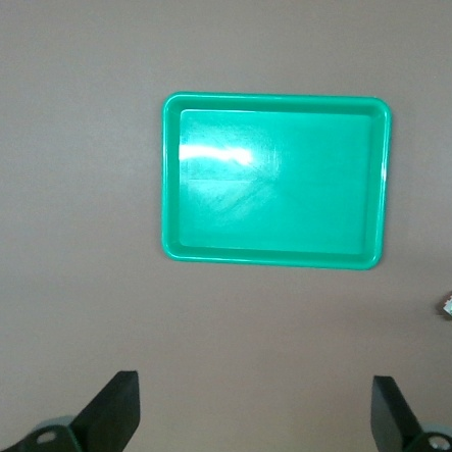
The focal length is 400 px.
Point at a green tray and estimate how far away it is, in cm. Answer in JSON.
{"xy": [273, 179], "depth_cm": 61.1}
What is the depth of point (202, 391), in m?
0.67
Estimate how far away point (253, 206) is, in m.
0.62
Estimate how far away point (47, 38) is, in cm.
59.8
